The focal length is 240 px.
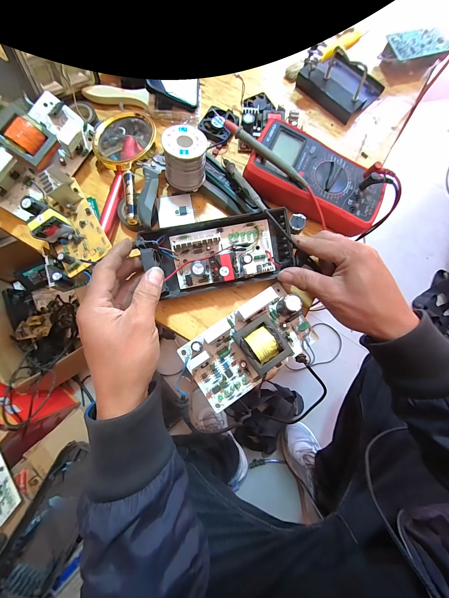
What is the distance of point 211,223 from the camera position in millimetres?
284

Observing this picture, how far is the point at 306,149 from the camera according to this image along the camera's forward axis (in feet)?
1.008

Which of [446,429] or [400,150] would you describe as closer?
[446,429]

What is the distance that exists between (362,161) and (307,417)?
2.525ft

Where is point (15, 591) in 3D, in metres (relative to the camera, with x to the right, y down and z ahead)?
(-0.344, 0.482, 0.388)

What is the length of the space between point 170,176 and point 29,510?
0.614 meters

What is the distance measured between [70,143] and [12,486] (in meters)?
0.618

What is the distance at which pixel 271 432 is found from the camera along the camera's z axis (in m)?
0.721

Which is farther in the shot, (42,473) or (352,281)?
(42,473)

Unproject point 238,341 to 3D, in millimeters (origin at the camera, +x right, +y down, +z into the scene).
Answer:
(16, 48, 267)

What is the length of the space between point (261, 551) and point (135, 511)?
0.244 meters

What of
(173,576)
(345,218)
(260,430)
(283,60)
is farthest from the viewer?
(260,430)

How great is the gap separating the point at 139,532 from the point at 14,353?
0.717 meters

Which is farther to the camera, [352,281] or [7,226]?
[7,226]

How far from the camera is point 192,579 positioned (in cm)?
23.8

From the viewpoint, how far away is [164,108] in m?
0.364

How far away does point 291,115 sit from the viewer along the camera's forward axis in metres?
0.346

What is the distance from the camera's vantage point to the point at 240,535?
0.326 meters

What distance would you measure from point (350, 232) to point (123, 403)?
338 mm

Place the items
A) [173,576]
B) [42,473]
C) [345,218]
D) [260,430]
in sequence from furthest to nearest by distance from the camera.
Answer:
[260,430], [42,473], [345,218], [173,576]

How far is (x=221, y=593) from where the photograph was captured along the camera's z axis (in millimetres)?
281

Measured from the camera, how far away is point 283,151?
0.306 metres

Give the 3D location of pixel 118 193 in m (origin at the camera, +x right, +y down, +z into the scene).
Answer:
(-0.144, -0.144, 0.321)
